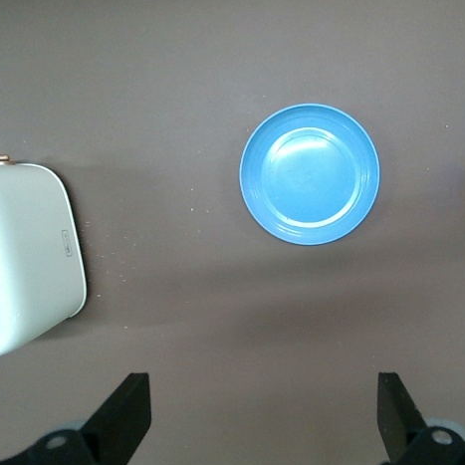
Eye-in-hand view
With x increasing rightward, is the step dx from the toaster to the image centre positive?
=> yes
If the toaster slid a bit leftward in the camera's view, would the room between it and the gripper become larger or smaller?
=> larger
